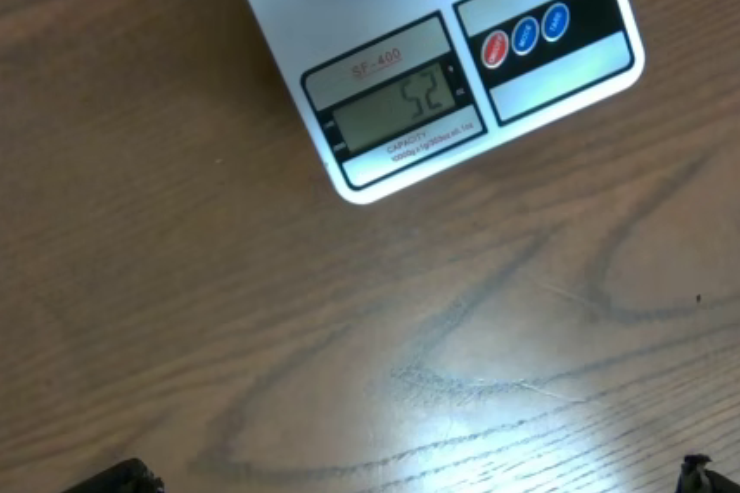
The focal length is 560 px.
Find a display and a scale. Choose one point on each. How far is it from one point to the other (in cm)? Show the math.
Display: pixel (412, 101), depth ≈ 24.9 cm
Scale: pixel (427, 71), depth ≈ 24.7 cm
Difference in the image plane ≈ 1.4 cm
Depth difference = 24.9 - 24.7 = 0.2 cm
Straight-line distance = sqrt(difference in the image plane^2 + depth difference^2) = sqrt(1.4^2 + 0.2^2) = 1.4 cm
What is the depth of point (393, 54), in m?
0.24
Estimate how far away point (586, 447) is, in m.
0.29
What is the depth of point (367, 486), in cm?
29.2
